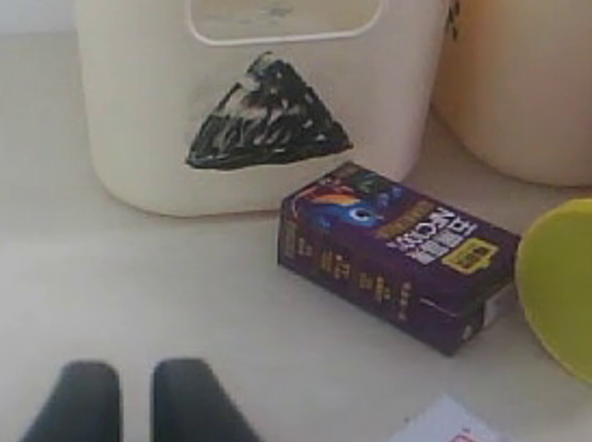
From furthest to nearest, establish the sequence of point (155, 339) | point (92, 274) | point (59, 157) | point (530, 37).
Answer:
point (59, 157) → point (530, 37) → point (92, 274) → point (155, 339)

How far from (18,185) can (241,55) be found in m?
0.142

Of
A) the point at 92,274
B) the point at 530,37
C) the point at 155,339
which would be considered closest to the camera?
the point at 155,339

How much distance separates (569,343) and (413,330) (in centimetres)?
5.4

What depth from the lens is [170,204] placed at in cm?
47.7

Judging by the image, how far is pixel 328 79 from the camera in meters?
0.449

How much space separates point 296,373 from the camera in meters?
0.400

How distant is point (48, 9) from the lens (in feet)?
2.140

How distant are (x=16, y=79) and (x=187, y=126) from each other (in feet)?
0.642

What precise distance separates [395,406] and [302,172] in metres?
0.127

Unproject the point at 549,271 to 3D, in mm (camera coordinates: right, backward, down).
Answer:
(87, -390, 17)

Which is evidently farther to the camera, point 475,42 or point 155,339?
point 475,42

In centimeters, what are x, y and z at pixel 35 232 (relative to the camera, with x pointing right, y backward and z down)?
(-11.6, -46.8, 0.6)

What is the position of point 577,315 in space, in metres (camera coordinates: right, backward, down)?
(0.095, -0.389, 0.032)

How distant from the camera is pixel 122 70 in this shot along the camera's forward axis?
1.437 ft

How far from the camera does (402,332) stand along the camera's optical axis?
0.425 m

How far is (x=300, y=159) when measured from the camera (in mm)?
472

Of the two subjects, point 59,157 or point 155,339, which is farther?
point 59,157

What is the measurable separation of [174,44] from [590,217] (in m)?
0.168

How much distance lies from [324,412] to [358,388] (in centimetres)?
1.9

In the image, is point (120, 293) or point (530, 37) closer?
point (120, 293)

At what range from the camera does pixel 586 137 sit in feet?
1.635

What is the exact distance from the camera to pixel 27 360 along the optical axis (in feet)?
1.297
